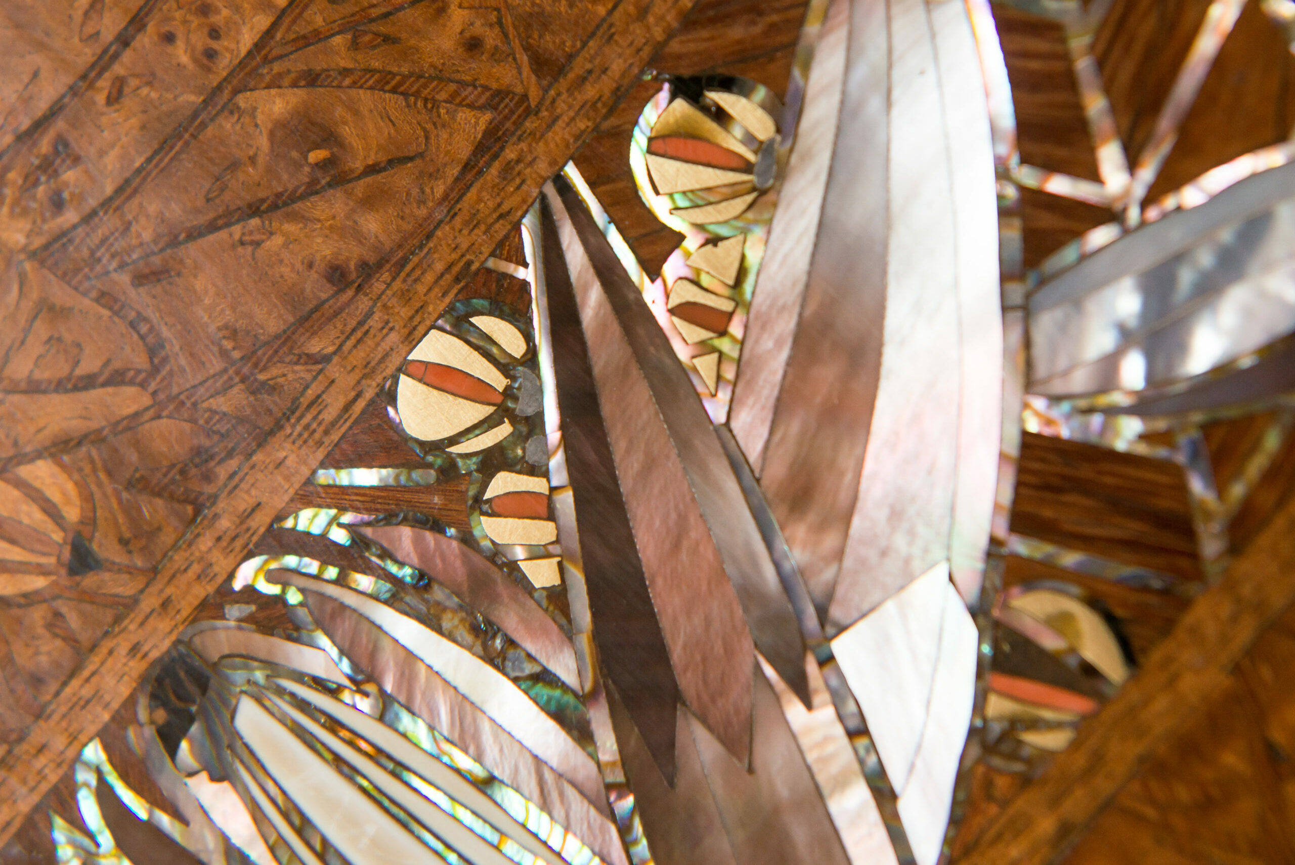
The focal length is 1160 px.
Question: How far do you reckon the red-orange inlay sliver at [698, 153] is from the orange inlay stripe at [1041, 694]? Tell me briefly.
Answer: Looks like 78 mm.

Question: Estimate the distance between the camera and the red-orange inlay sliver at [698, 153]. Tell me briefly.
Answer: Around 146 mm.

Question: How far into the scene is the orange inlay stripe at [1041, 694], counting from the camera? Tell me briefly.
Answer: Maybe 137 mm.

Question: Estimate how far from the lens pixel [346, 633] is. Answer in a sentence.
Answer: Pixel [346, 633] sits about 182 mm away.

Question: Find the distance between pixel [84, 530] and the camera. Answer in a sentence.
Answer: It's about 188 mm away.

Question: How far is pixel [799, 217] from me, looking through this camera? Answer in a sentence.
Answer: I'd estimate 142 mm.

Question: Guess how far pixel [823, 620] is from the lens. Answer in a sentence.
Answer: That's 144 mm.

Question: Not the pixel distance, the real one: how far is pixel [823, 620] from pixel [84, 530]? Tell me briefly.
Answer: Around 122 mm.

